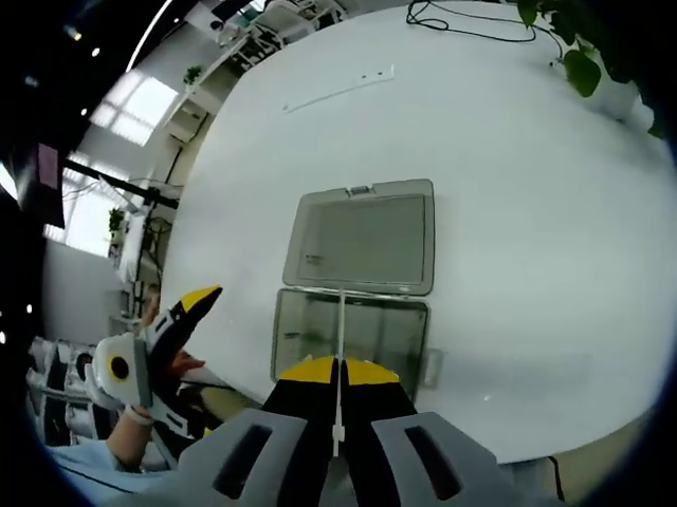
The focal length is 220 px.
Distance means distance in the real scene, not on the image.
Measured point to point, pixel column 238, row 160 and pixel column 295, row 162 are 212 mm apart.
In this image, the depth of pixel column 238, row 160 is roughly 458 mm.
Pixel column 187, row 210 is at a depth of 563 mm.
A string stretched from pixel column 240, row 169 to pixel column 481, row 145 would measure 463 mm.
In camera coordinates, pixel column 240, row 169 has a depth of 440 mm.
